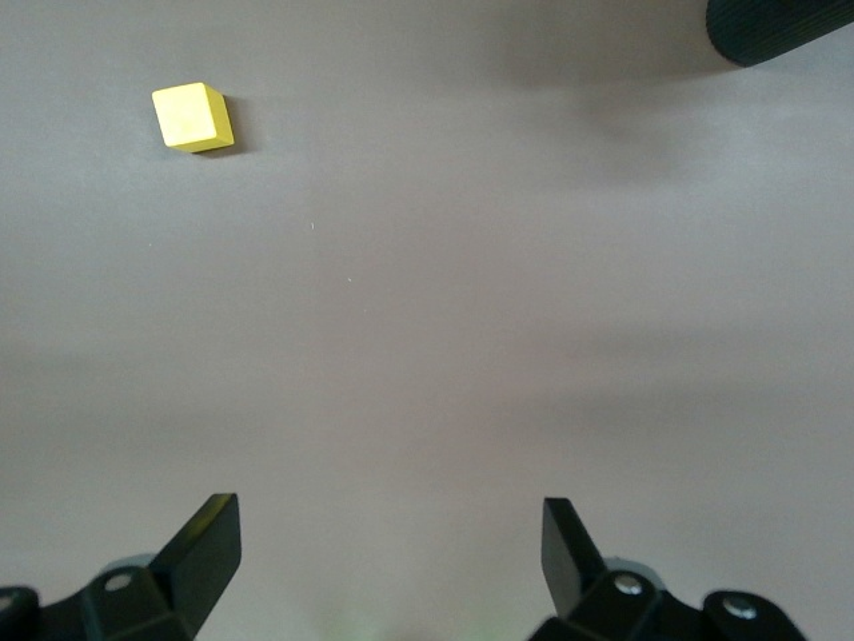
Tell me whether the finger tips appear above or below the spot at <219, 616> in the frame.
above
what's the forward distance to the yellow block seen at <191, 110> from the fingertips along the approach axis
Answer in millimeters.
329 millimeters
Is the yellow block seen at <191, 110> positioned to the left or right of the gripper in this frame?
left
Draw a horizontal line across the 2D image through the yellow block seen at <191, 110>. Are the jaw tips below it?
yes
